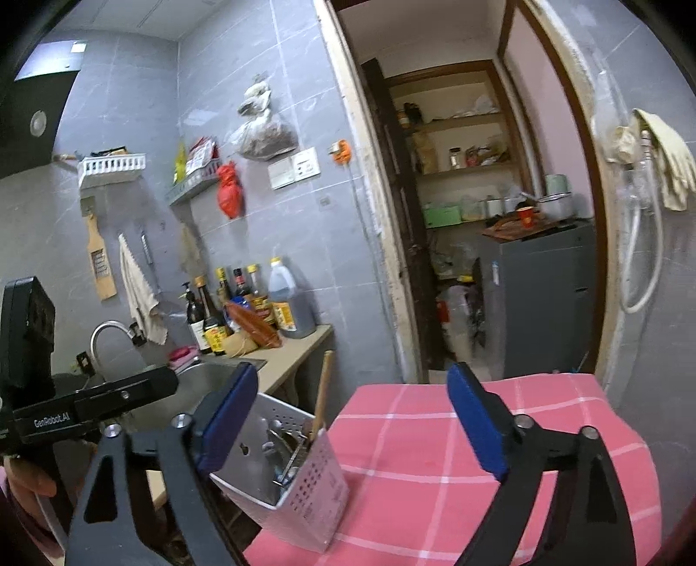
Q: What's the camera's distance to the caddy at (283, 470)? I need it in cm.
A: 19.3 cm
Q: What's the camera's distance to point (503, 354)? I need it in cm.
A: 105.2 cm
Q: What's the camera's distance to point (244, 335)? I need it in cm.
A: 77.1 cm
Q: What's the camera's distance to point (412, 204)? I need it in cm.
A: 145.1 cm
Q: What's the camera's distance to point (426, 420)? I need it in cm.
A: 36.1 cm
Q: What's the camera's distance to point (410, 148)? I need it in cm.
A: 168.8 cm
